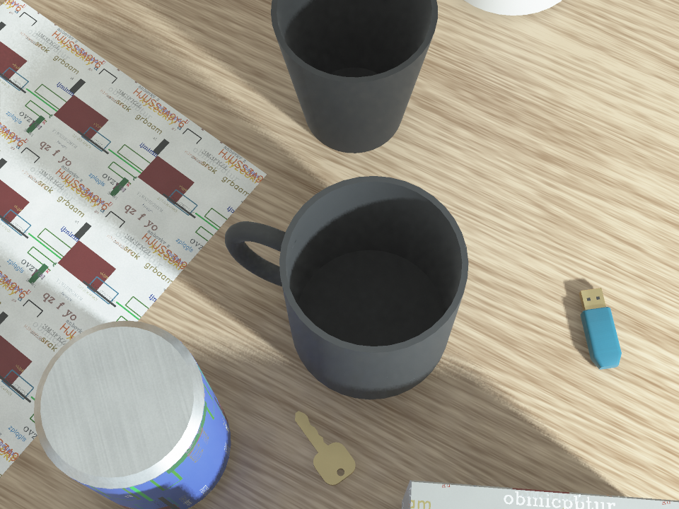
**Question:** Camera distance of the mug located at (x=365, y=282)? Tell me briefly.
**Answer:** Depth: 55.5 cm.

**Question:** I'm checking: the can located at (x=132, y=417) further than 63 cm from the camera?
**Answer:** no

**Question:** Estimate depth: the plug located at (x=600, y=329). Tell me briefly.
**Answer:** The plug located at (x=600, y=329) sits about 53.8 cm away.

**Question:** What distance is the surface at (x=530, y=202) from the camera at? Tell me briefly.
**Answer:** Depth: 57.6 cm.

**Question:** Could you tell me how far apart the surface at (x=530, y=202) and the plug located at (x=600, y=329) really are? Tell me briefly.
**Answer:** Roughly 8.7 cm in a straight line.

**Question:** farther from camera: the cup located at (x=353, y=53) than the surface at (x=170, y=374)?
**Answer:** yes

